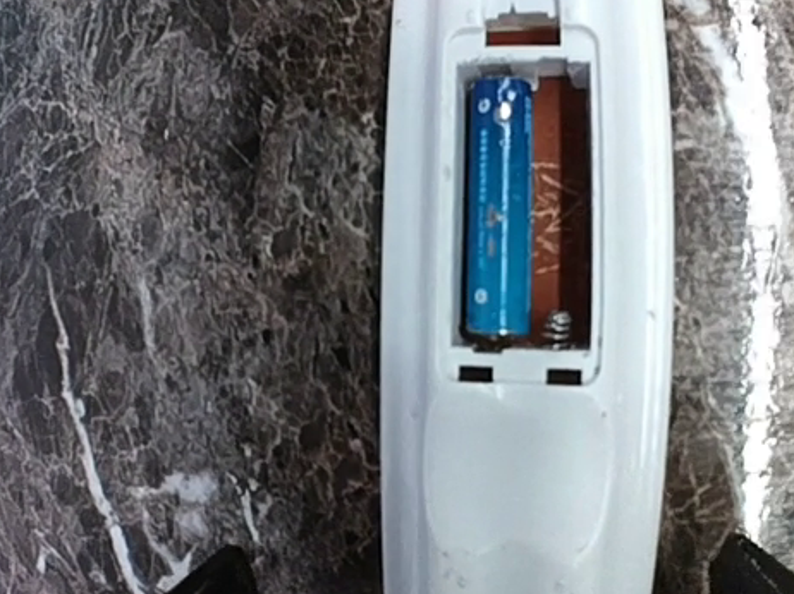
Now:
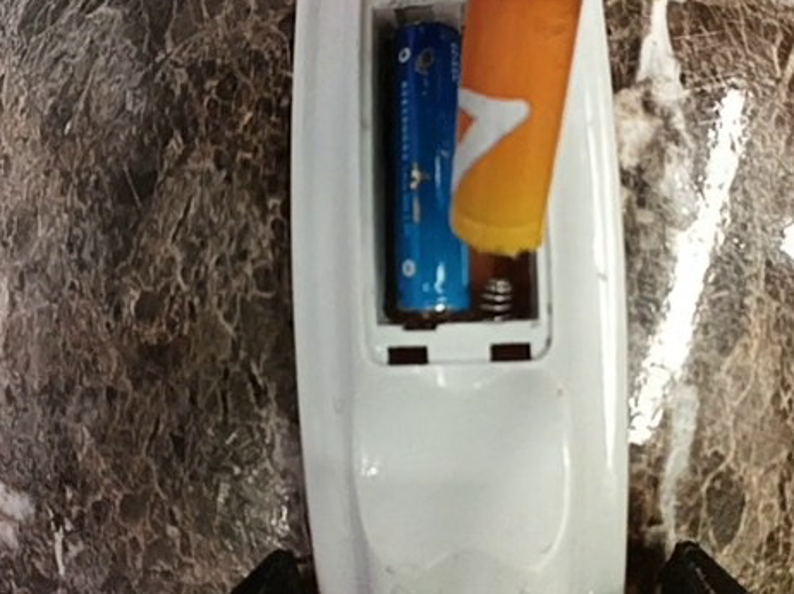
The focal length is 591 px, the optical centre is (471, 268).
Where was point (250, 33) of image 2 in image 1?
[300, 3]
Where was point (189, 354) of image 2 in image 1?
[331, 269]
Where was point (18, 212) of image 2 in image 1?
[140, 219]
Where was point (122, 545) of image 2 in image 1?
[310, 480]
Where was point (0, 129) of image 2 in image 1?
[104, 162]
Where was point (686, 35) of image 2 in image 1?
out of view
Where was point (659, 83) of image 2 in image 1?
out of view
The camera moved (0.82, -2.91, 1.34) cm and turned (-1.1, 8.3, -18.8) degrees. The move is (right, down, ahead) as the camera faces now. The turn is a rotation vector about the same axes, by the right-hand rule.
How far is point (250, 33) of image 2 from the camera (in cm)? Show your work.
In image 1: (300, 3)
Lens distortion: too large to triangulate
Depth by eye: about 9.9 cm
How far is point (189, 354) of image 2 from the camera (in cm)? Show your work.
In image 1: (331, 269)
Lens distortion: too large to triangulate
Depth by eye: about 9.7 cm
